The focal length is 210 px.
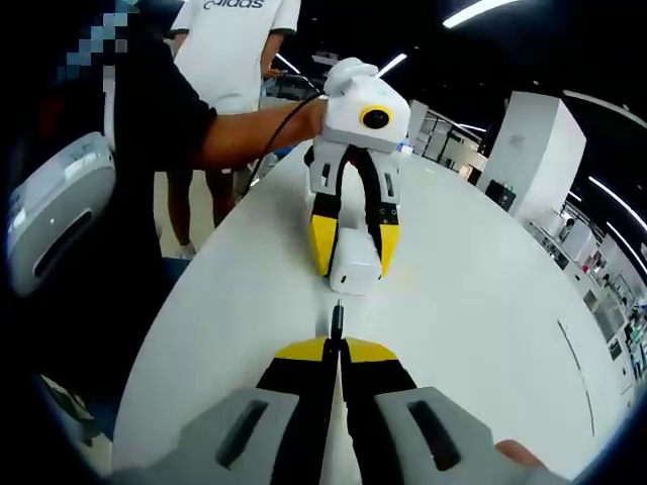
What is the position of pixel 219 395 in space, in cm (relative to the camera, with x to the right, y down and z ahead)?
(-6.2, 8.0, 8.2)

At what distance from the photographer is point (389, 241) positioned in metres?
0.187

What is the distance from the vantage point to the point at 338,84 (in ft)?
0.457

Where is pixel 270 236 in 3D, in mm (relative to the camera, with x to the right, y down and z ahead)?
(-64, -10, 205)

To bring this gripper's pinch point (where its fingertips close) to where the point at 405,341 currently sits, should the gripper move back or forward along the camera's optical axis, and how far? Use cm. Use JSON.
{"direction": "forward", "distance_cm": 1.9}

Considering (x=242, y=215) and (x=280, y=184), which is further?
(x=280, y=184)

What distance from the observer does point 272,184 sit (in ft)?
1.008

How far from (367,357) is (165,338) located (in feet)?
0.396

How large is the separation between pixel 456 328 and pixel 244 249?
0.210 meters

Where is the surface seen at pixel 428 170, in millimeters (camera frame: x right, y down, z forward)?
(484, -398, 993)

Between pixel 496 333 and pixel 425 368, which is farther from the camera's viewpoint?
pixel 496 333

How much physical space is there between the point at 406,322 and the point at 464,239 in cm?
27.7

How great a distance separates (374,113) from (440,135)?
288.28 inches

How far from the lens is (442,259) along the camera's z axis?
0.265 meters

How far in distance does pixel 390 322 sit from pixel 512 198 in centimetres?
301.0

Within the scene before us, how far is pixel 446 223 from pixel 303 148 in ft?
1.418

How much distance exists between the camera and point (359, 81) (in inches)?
5.18

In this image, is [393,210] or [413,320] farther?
[393,210]

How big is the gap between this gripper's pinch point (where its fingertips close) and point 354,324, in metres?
0.022

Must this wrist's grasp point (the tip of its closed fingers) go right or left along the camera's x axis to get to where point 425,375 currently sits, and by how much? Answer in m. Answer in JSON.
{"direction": "right", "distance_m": 0.053}

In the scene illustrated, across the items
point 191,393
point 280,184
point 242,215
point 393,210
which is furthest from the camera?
point 280,184

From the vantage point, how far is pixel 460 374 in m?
0.128

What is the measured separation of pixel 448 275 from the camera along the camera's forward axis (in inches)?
9.36

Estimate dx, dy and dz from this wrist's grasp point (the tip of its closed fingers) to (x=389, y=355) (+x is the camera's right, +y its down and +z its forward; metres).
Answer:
(0.015, -0.004, -0.037)

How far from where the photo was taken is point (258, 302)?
0.141 m

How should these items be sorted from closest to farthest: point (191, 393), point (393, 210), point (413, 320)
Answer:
point (191, 393), point (413, 320), point (393, 210)

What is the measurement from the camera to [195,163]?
26.4 cm
